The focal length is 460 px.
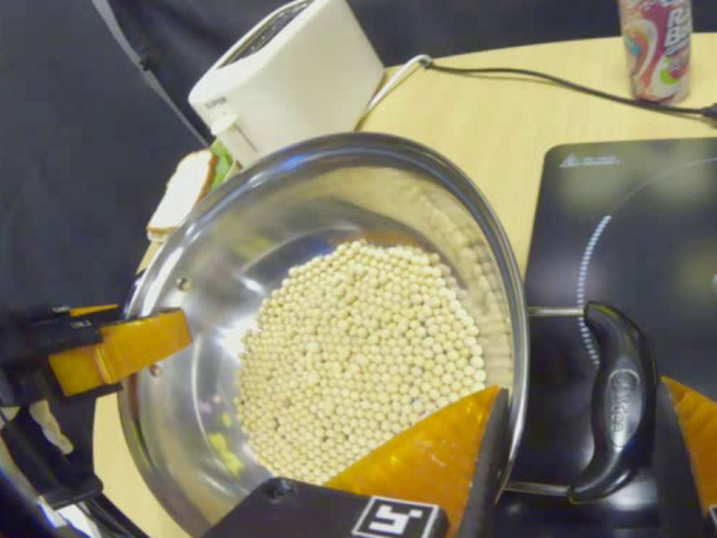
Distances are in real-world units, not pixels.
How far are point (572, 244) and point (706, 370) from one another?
0.121 m

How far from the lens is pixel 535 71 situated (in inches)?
17.40

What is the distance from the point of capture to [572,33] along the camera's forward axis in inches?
20.07

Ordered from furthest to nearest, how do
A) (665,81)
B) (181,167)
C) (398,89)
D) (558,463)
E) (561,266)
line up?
1. (181,167)
2. (398,89)
3. (665,81)
4. (561,266)
5. (558,463)

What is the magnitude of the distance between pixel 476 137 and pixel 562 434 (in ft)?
1.113

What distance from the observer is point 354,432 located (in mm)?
227

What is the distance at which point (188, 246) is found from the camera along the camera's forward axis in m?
0.305

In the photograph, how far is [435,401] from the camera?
0.210 m

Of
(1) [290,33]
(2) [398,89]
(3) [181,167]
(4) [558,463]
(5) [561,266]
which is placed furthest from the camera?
(3) [181,167]

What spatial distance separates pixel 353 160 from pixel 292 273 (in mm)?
103

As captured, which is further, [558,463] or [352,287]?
[352,287]

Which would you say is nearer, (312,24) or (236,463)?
(236,463)

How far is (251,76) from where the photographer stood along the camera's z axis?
406 mm

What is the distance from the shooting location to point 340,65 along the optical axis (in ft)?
1.650

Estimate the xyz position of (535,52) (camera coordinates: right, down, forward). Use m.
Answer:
(0.194, -0.297, 0.463)

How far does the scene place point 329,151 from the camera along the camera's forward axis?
258mm

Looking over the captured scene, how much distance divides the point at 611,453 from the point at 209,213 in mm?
279

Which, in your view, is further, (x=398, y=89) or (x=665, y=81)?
(x=398, y=89)

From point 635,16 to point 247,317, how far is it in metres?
0.397

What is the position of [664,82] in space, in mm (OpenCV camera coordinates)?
(255, -188, 301)

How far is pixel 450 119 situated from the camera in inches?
18.27

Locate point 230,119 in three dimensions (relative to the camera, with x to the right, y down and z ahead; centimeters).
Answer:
(-14.7, -16.0, 44.1)

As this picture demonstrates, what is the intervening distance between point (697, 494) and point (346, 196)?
0.243 metres
